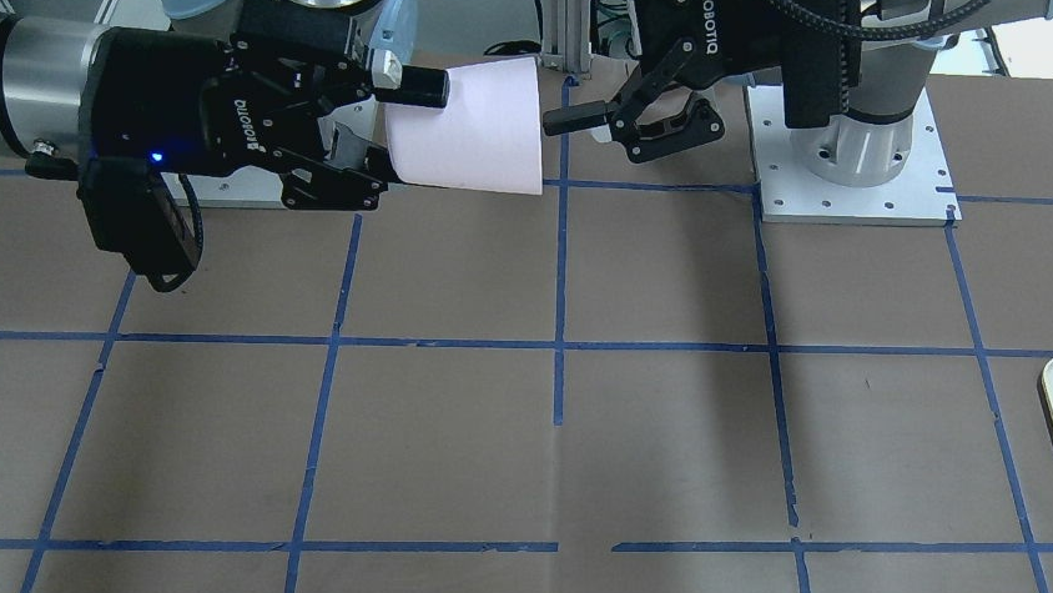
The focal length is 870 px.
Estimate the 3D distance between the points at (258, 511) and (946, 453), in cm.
71.0
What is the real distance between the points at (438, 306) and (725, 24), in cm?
58.6
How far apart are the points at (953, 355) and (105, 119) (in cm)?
84.2
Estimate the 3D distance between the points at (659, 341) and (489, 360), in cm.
19.0
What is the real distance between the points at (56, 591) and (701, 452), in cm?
62.7
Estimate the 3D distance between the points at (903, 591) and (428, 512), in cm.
47.4
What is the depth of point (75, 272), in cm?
99.0
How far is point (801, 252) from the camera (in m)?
1.051
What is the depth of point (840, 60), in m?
0.412
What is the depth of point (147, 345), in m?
0.945
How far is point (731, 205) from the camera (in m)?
1.088
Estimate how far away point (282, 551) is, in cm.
83.6
